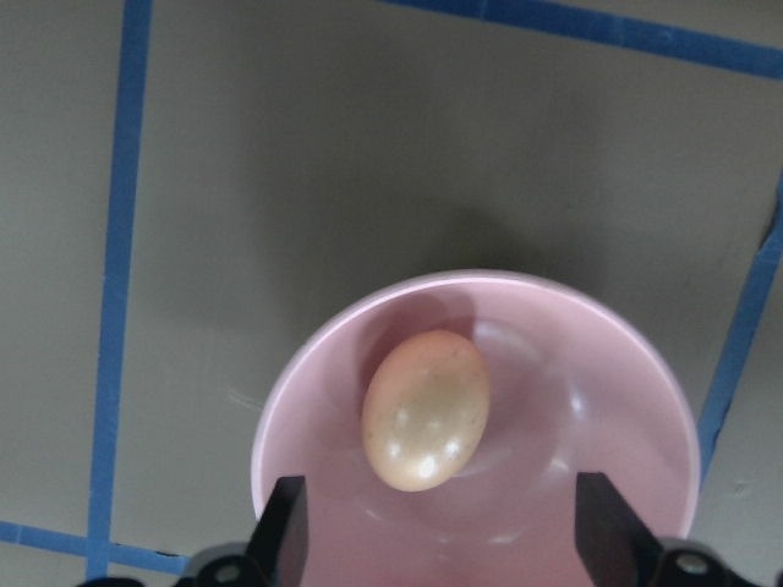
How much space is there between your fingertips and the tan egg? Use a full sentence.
The Euclidean distance from the gripper fingertips to the tan egg is 0.034 meters.
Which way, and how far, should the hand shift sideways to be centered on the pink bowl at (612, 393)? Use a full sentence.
Lining my fingers up with the pink bowl takes a sideways move of 0.060 meters right.
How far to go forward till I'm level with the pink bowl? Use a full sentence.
The along-axis distance from the fingertips to the pink bowl works out to 0.031 meters.
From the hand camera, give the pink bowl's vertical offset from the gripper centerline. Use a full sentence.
The up/down move of the end effector in its own frame that lines it up with the pink bowl is 0.022 meters up.
